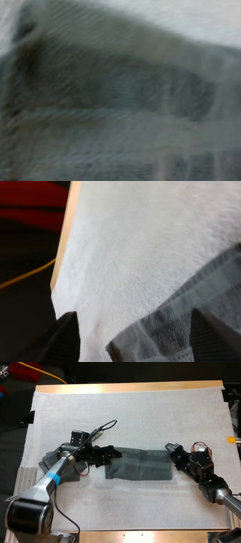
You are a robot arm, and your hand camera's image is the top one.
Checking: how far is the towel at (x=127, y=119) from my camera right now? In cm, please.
~13.3 cm.
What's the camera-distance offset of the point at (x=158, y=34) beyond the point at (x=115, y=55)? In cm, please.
~4.3 cm.
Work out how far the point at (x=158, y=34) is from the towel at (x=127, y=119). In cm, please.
~5.4 cm.
